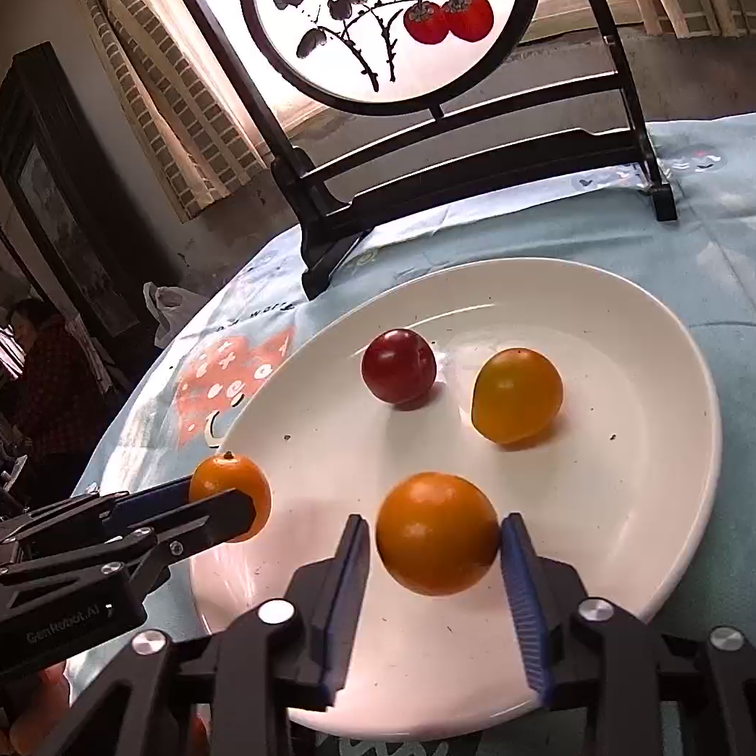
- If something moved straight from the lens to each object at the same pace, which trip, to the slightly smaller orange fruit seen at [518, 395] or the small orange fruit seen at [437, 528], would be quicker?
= the small orange fruit
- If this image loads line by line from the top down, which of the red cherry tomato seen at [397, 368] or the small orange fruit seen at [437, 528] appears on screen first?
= the red cherry tomato
